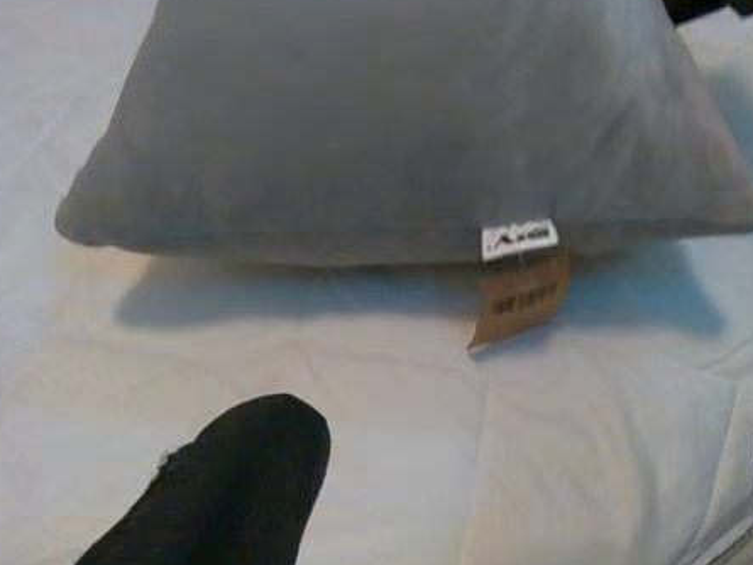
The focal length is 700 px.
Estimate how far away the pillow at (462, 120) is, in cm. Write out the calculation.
True size ≈ 22.5 cm
Opposite edges: (110, 120), (723, 120)
Apparent size = 723 − 110 = 613 px
Depth = focal length × true size ÷ apparent size = 700 × 22.5 ÷ 613 = 25.7 cm
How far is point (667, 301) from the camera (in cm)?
32.1
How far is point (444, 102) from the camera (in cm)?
24.1
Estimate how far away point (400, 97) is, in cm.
24.1
